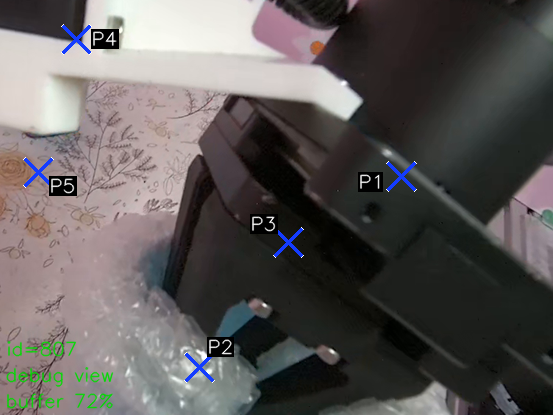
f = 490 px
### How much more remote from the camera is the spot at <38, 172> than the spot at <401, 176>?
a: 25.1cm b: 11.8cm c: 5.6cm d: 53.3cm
a: 25.1cm

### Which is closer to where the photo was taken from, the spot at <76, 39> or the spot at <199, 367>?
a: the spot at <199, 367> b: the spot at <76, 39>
b: the spot at <76, 39>

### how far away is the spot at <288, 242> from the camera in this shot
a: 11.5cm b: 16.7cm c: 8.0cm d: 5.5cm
a: 11.5cm

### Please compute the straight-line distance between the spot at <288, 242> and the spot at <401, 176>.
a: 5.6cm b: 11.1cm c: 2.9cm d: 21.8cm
c: 2.9cm

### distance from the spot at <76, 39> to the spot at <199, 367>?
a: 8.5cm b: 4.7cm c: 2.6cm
a: 8.5cm

